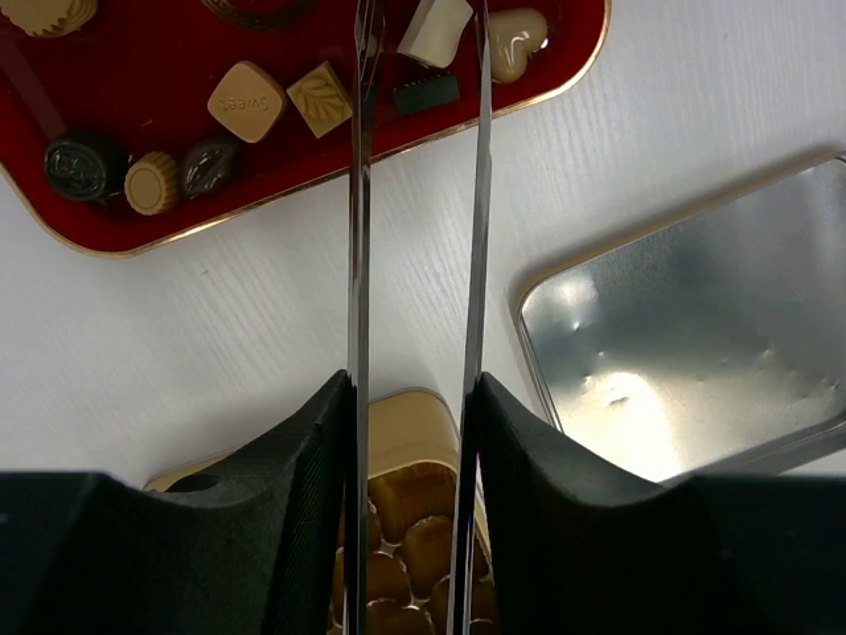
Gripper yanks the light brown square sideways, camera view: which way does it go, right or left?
Right
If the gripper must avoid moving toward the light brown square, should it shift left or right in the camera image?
Right
